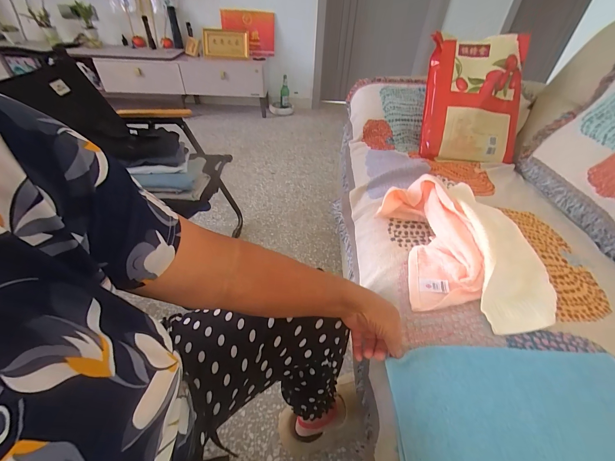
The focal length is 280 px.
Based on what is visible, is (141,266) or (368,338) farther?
(368,338)

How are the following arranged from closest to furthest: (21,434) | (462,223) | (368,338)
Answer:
(21,434) → (368,338) → (462,223)

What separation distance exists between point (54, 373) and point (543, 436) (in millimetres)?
498

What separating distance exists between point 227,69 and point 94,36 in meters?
0.981

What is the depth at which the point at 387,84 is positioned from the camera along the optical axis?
1.061 metres

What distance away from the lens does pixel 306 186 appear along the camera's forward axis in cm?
158.8

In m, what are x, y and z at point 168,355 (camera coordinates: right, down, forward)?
(-0.139, 0.125, 0.280)

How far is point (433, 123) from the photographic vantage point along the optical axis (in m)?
0.896

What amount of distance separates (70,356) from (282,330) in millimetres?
275

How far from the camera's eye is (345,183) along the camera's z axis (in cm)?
90.7

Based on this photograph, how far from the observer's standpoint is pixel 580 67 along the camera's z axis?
86.5 cm

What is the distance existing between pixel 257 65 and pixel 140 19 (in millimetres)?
910

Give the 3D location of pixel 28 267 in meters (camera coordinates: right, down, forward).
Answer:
(-0.175, 0.023, 0.175)

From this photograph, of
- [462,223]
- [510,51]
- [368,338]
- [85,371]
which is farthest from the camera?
[510,51]

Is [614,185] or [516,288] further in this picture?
[614,185]

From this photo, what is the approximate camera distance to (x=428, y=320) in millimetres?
459

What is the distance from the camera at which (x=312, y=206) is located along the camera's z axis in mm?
1448

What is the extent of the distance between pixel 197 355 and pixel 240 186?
3.942ft

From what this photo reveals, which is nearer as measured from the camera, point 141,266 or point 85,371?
point 85,371

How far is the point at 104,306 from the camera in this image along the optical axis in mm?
223

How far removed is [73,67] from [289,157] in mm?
1149

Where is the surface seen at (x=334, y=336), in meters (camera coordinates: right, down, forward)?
(0.044, 0.173, 0.455)

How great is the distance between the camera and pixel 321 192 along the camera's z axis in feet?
5.038
